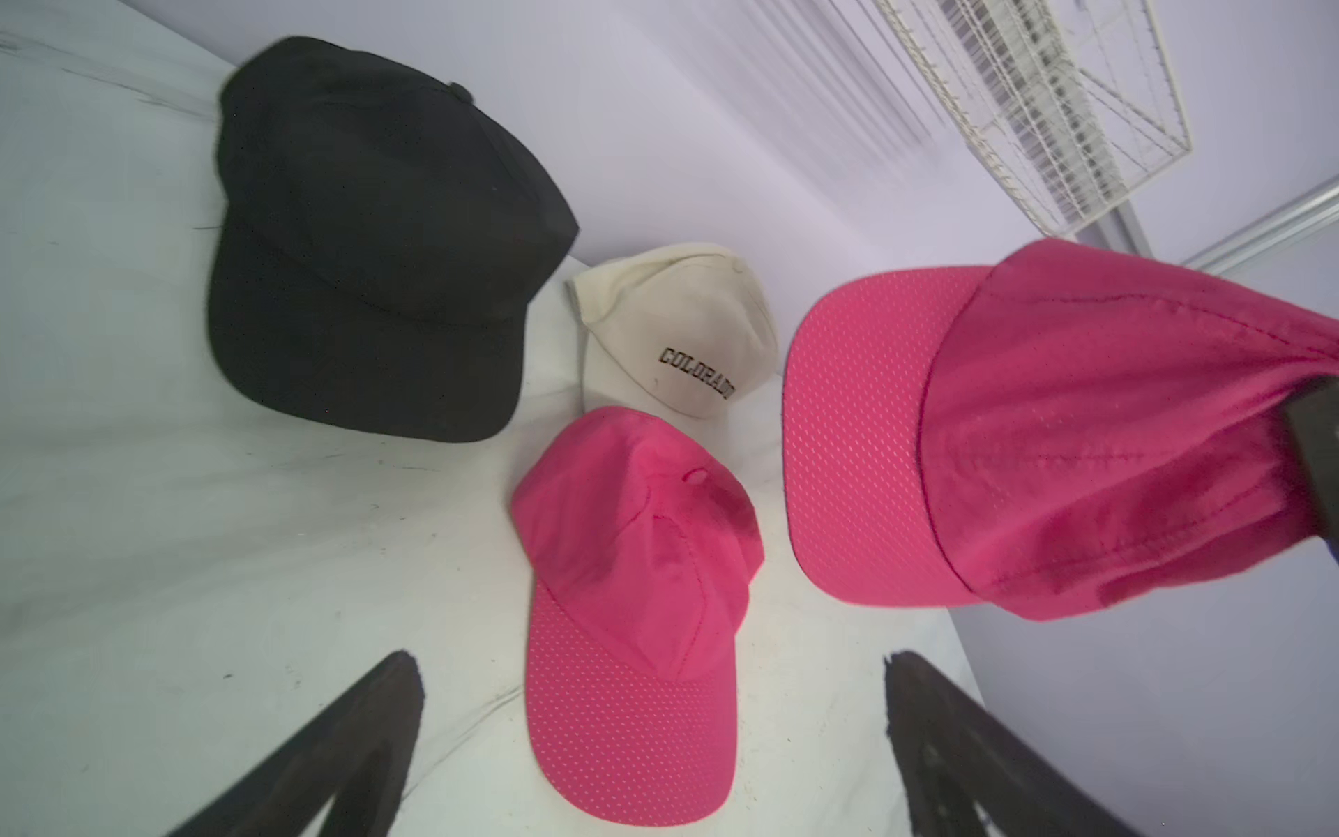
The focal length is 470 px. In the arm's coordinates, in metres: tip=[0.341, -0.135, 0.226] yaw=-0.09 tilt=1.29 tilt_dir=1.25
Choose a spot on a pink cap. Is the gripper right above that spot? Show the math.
Pink cap: pixel (634, 518)
Going straight down, the gripper lands at: (376, 786)
Gap right in the picture ≈ 0.077 m
Gap up in the picture ≈ 0.117 m
Picture right, in the arm's axes = (cos(yaw), sin(yaw)) = (cos(-0.09), sin(-0.09)) = (0.996, -0.090)
Picture up, in the arm's axes = (-sin(yaw), cos(yaw)) = (0.090, 0.996)
Move = gap right · picture right + gap up · picture up = 0.077 · (0.996, -0.090) + 0.117 · (0.090, 0.996) = (0.087, 0.110) m
Goal = tip + move = (0.341, -0.135) + (0.087, 0.110) = (0.428, -0.025) m
Length of the move = √(0.087² + 0.110²) = 0.140 m
Lined up (within 0.02 m)? 0.140 ≥ 0.02, so no
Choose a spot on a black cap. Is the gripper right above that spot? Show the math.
Black cap: pixel (397, 236)
Going straight down, the gripper lands at: (376, 786)
Gap right in the picture ≈ -0.097 m (measured parallel to the ground, though from here the point appears right of the landing spot)
Gap up in the picture ≈ 0.224 m
Picture right, in the arm's axes = (cos(yaw), sin(yaw)) = (cos(-0.09), sin(-0.09)) = (0.996, -0.090)
Picture up, in the arm's axes = (-sin(yaw), cos(yaw)) = (0.090, 0.996)
Move = gap right · picture right + gap up · picture up = -0.097 · (0.996, -0.090) + 0.224 · (0.090, 0.996) = (-0.076, 0.232) m
Goal = tip + move = (0.341, -0.135) + (-0.076, 0.232) = (0.265, 0.097) m
Length of the move = √((-0.076)² + 0.232²) = 0.244 m
Lined up (within 0.02 m)? 0.244 ≥ 0.02, so no
